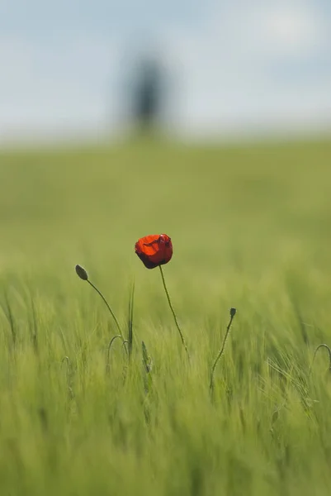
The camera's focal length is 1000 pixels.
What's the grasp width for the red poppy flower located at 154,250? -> 0.06 m
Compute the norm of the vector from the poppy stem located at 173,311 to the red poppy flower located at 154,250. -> 0.13 m
